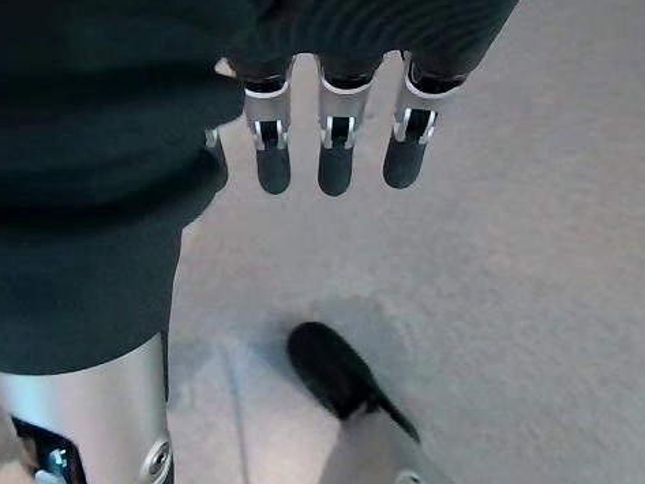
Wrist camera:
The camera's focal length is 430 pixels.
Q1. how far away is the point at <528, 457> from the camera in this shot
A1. Maybe 0.494 m.

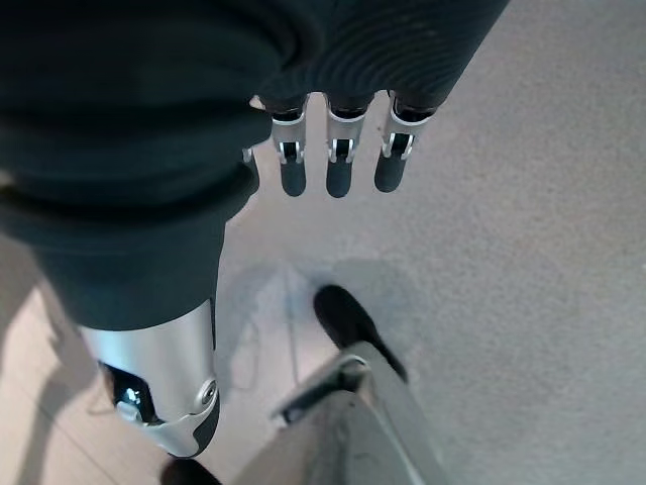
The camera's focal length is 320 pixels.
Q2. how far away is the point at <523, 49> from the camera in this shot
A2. Maybe 0.499 m.

